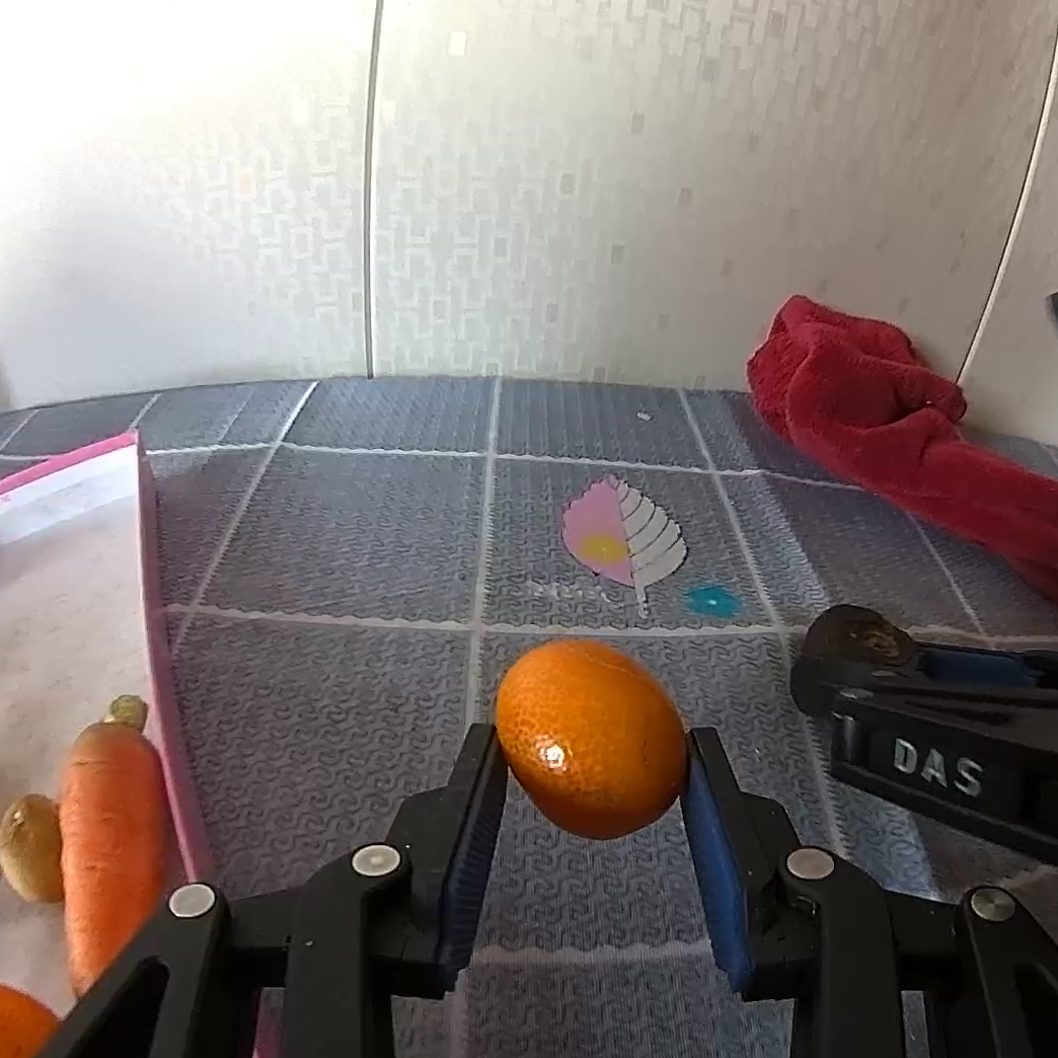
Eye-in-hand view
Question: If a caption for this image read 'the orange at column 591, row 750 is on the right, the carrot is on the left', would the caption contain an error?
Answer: no

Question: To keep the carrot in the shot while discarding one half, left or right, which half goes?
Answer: right

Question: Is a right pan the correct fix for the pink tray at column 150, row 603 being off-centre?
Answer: no

